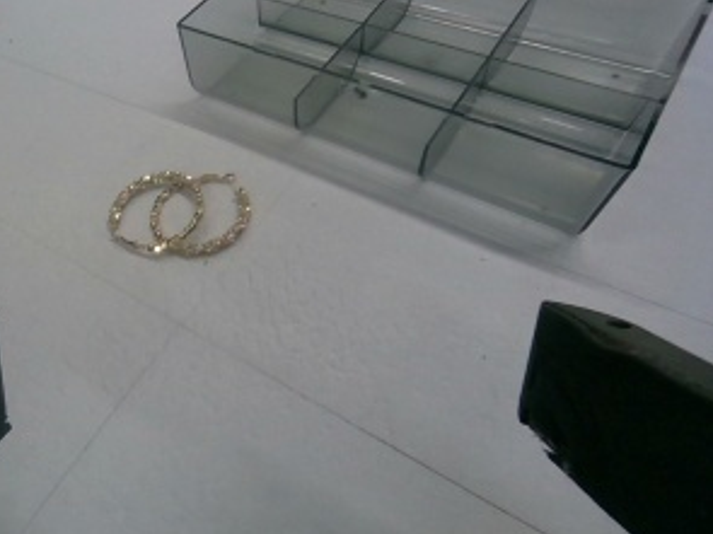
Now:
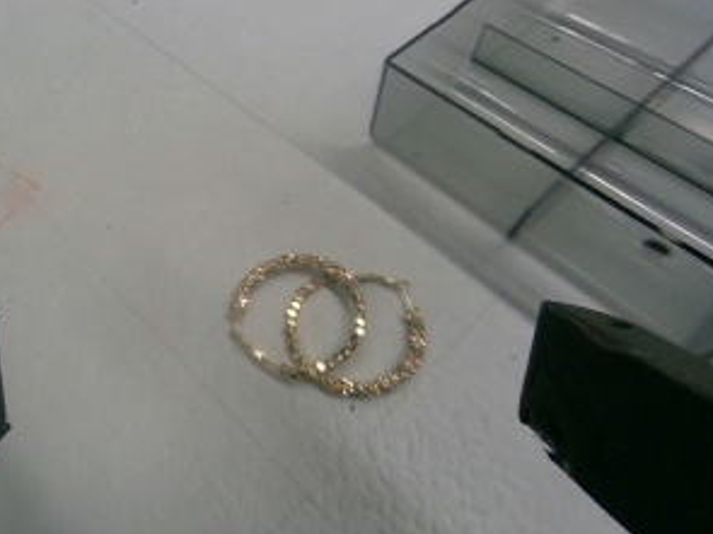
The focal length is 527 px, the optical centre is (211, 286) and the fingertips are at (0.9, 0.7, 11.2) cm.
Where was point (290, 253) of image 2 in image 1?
[146, 175]
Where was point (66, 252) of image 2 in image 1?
out of view
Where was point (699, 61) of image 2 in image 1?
out of view
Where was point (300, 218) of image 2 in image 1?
[153, 153]
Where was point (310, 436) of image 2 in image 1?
[177, 287]
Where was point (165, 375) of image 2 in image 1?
[67, 276]
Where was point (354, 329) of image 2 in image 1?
[199, 213]
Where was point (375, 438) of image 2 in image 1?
[224, 277]
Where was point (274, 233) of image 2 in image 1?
[135, 167]
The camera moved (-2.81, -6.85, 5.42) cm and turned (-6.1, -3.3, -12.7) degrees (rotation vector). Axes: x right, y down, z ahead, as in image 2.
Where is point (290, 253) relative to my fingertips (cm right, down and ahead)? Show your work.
Match in image 1: (146, 175)
Lens distortion: small
Without the rotation = (146, 175) rotated by (6.1, 3.3, 12.7) degrees = (208, 107)
Shift in y = 107 − 253 = -146 px
Pixels from centre = 107 − 286 = -179 px
Depth = (focal length × move down − pixels from centre × move ahead) ÷ shift = (527 × (-6.85) − (-179) × 5.42) ÷ (-146) = (-3609.95 − (-970.18)) ÷ (-146) = -2639.77 ÷ (-146) = 18.1 cm
Right of the camera = (x − centre x) × depth ÷ focal length = (290 − 211) × 18.1 ÷ 527 = 2.7 cm
Down from the camera = (y − centre y) × depth ÷ focal length = (253 − 286) × 18.1 ÷ 527 = -1.1 cm
From the fingertips = (right, down, depth) − fingertips = (2.7, -1.1, 18.1) − (0.9, 0.7, 11.2) = (1.8, -1.8, 6.9) cm
Would closing now pinch that exact spot? no
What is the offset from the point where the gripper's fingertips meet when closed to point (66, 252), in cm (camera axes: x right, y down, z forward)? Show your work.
Match in image 1: out of view, so can't triangulate
Estimated depth ≈ 19.6 cm
Right of the camera = (x − centre x) × depth ÷ focal length = (66 − 211) × 19.6 ÷ 527 = -5.4 cm
Down from the camera = (y − centre y) × depth ÷ focal length = (252 − 286) × 19.6 ÷ 527 = -1.3 cm
From the fingertips = (right, down, depth) − fingertips = (-5.4, -1.3, 19.6) − (0.9, 0.7, 11.2) = (-6.3, -2.0, 8.4) cm
Would closing now pinch that exact spot? no
